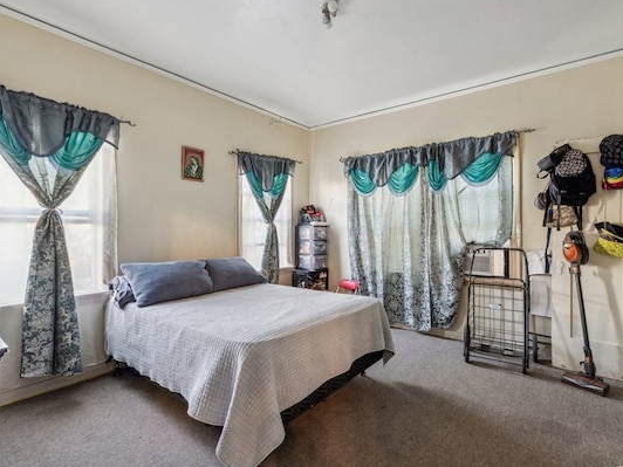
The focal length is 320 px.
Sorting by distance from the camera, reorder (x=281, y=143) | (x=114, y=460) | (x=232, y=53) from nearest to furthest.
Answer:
(x=114, y=460) < (x=232, y=53) < (x=281, y=143)

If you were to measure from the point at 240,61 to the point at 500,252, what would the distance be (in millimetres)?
3286

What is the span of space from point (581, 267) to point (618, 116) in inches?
55.1

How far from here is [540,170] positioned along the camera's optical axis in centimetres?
311

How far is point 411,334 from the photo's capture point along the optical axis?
3.90m

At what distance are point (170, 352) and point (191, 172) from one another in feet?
6.84

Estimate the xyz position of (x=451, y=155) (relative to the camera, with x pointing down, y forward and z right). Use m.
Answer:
(-0.90, 3.66, 1.62)

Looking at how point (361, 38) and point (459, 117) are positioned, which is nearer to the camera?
point (361, 38)

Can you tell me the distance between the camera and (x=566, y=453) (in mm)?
1790

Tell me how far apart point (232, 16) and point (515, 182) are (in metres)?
3.08

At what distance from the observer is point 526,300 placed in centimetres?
296

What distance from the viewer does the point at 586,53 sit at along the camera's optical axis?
290 cm

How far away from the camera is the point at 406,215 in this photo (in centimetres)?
399

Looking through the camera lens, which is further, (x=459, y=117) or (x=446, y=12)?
(x=459, y=117)

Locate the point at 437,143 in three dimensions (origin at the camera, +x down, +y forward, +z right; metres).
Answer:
(-1.08, 3.82, 1.52)

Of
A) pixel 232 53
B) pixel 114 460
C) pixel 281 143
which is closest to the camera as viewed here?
pixel 114 460

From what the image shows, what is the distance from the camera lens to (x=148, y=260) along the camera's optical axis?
125 inches

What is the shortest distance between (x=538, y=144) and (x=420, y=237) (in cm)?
152

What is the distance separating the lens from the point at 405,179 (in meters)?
4.02

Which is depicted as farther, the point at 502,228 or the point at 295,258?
the point at 295,258

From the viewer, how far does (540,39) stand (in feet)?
8.83

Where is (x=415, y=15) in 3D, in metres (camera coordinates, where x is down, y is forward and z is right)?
(-1.65, 2.42, 0.79)

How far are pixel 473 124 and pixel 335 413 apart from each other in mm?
3324
